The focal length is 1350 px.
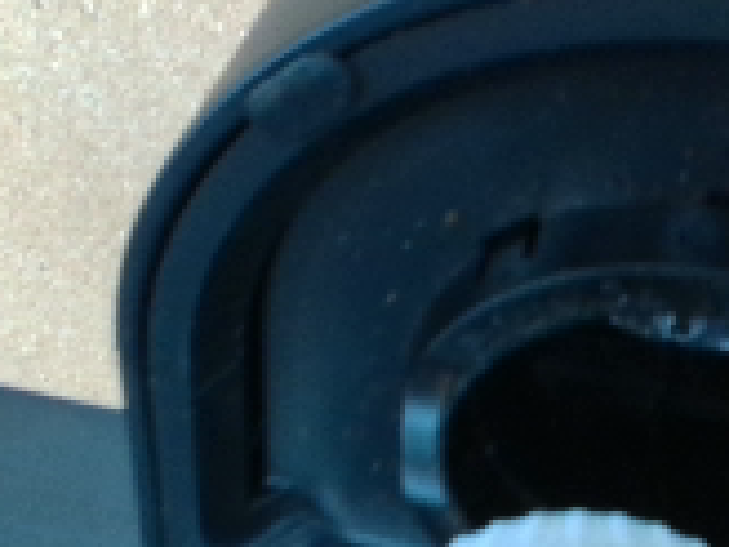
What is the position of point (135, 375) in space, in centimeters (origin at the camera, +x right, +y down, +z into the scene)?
(-2.5, 1.1, 14.7)

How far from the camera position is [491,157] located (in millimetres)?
129

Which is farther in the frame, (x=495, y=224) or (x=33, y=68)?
(x=33, y=68)

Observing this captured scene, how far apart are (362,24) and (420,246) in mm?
31

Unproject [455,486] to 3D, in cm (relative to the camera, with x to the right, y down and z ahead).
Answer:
(1.0, 2.4, 15.0)

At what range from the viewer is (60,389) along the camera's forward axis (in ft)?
1.952

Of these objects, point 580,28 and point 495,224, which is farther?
point 495,224

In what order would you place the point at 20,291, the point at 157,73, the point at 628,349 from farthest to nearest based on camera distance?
the point at 20,291 → the point at 157,73 → the point at 628,349

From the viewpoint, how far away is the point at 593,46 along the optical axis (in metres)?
0.110

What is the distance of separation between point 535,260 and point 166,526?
6.2 centimetres

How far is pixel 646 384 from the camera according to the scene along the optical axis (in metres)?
0.177

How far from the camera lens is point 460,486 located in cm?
15.0

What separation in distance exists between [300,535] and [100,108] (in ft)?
1.126

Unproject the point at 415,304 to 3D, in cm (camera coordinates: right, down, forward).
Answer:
(0.5, 0.3, 14.4)

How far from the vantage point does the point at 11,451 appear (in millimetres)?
578

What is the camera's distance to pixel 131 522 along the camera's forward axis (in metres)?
0.551

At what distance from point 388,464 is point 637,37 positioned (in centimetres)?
7.0

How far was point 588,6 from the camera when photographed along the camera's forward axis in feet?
0.350

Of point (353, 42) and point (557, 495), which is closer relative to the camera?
point (353, 42)

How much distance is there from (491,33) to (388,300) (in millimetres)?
41

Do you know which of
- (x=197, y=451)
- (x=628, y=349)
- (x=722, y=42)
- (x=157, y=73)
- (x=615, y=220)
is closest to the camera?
(x=722, y=42)

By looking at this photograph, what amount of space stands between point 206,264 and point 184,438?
0.026 m

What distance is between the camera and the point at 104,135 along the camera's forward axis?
49.6 centimetres
